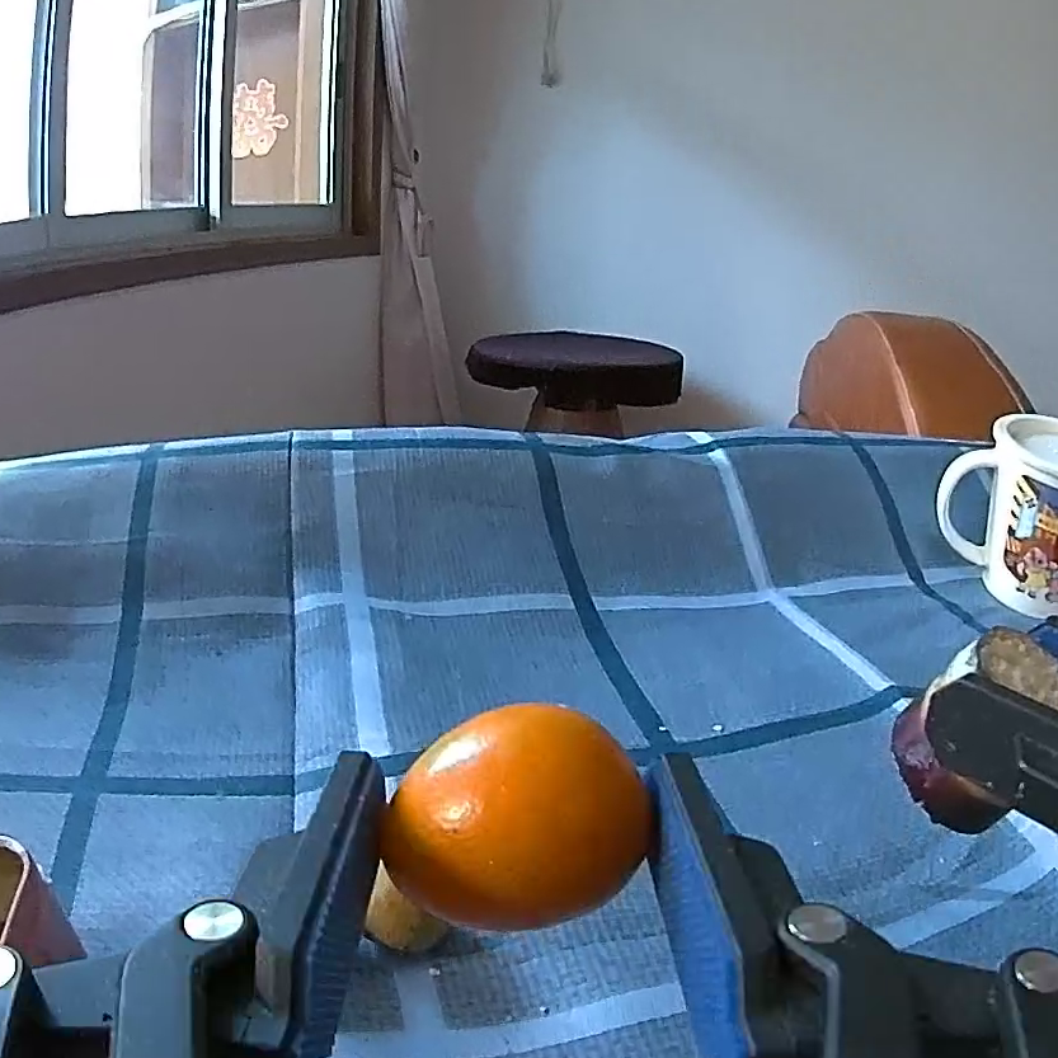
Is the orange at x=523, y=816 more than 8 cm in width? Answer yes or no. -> no
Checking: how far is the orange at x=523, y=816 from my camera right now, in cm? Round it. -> 10 cm
